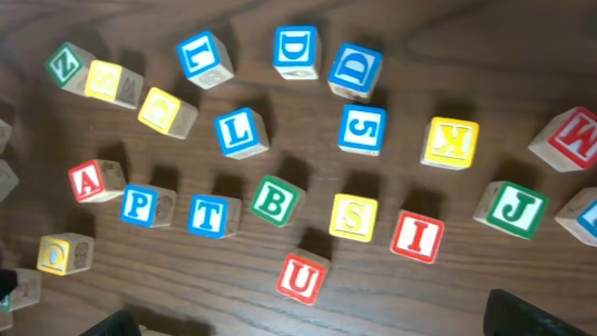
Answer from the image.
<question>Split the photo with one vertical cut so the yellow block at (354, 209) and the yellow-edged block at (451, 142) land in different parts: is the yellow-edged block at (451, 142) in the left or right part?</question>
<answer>right</answer>
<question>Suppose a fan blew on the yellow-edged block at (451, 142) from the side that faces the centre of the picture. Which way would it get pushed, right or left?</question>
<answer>right</answer>
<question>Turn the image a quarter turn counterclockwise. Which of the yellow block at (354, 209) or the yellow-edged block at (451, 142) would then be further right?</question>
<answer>the yellow block</answer>
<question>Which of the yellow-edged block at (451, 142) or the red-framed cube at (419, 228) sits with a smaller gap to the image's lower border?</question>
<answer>the red-framed cube</answer>
